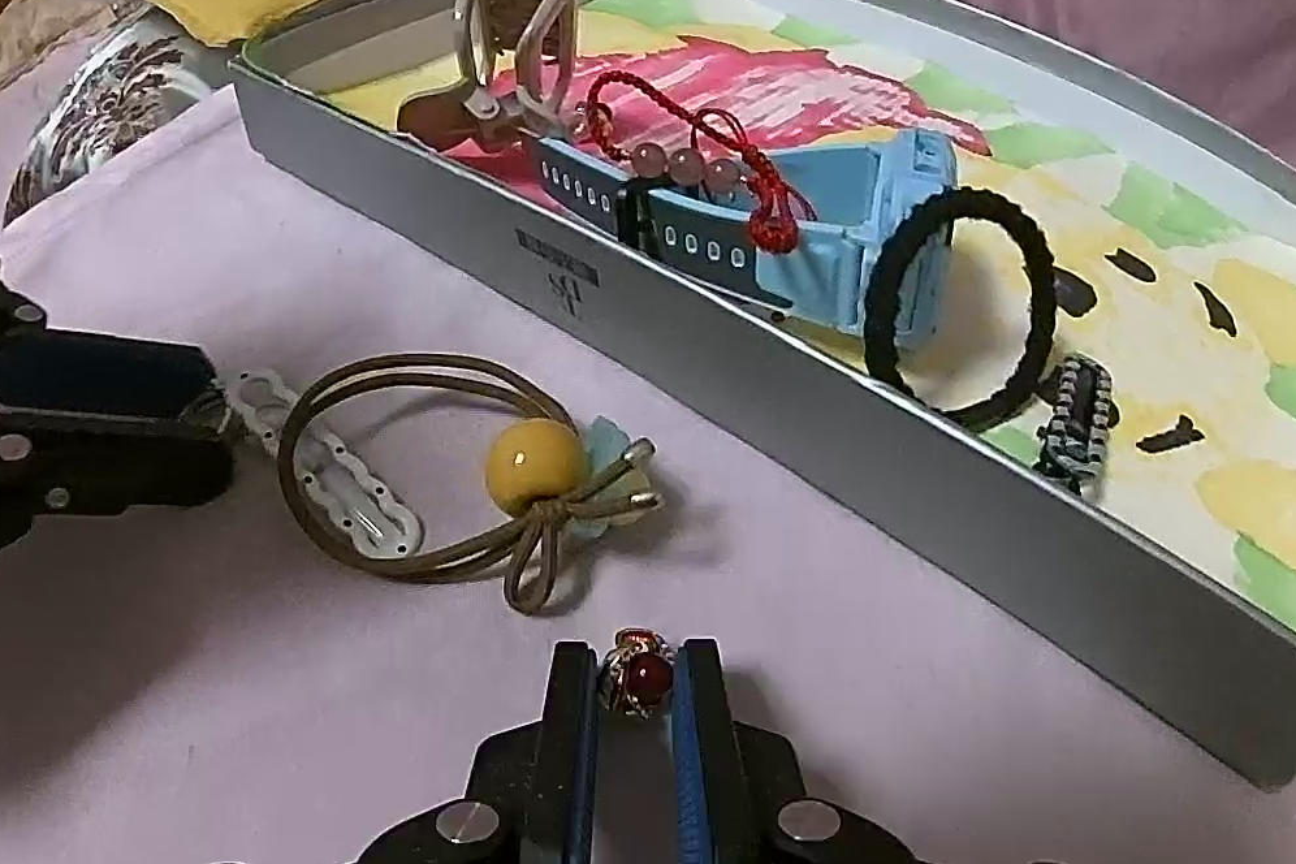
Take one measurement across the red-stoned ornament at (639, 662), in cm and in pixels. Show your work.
True size ≈ 1.4 cm
Edges: (632, 714), (644, 629)
Apparent size = sqrt((644 - 632)^2 + (714 - 629)^2) = 86 px
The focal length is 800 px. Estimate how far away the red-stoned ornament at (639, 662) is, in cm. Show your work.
Depth = focal length * true size / apparent size = 800 * 1.4 / 86 = 13.0 cm
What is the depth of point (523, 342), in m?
0.182
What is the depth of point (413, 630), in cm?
13.6
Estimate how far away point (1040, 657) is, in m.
0.131
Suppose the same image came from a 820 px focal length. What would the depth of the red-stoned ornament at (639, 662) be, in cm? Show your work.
Depth = focal length * true size / apparent size = 820 * 1.4 / 86 = 13.3 cm
